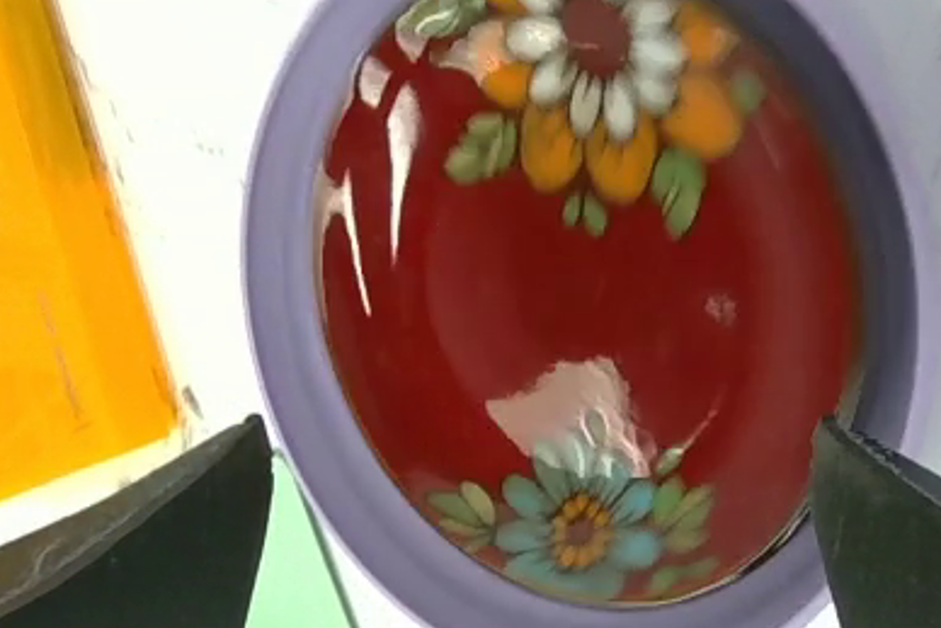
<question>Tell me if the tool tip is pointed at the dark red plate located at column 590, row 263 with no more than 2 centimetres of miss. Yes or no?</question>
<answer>No</answer>
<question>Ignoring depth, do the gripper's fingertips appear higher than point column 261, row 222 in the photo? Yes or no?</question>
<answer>No</answer>
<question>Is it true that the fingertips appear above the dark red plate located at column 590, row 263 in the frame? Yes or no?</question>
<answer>No</answer>
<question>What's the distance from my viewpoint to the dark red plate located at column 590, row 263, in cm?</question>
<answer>About 22.8 centimetres</answer>
